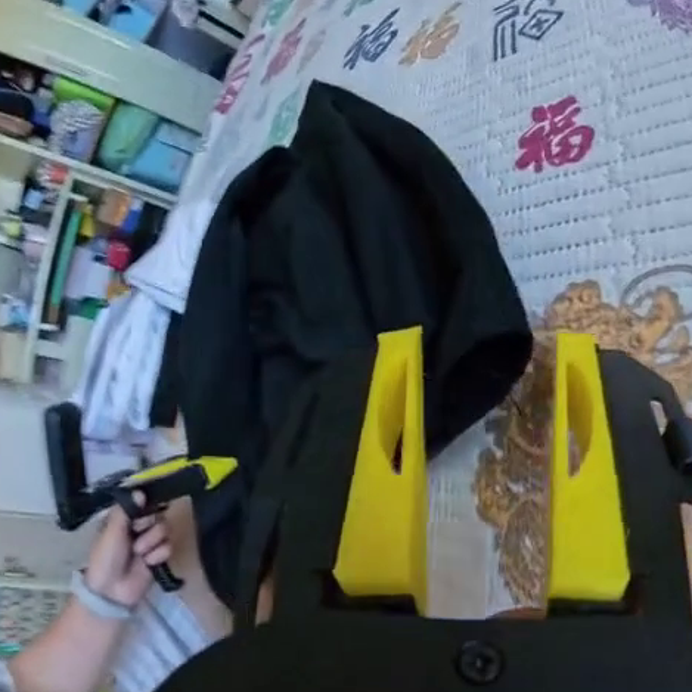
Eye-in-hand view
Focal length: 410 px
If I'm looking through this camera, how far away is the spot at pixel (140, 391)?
66.2 centimetres

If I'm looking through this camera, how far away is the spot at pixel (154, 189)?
239.5 centimetres

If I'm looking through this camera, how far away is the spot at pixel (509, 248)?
19.9 centimetres

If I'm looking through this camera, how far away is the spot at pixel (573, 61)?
18.0 centimetres

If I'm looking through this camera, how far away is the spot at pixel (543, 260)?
18.2 centimetres

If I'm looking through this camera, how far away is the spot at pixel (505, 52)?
22.3 centimetres

